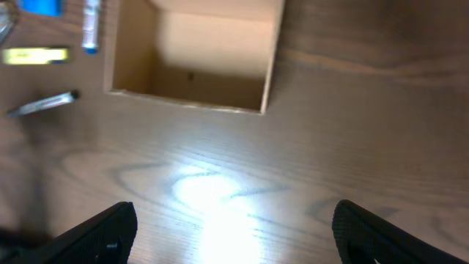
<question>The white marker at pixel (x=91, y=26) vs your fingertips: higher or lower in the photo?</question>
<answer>higher</answer>
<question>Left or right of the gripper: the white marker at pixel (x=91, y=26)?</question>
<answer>left</answer>
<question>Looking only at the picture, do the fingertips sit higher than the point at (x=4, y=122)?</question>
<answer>no</answer>
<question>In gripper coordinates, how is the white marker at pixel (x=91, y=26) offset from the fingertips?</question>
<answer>left by 0.222 m, then up by 0.068 m, then forward by 0.329 m</answer>
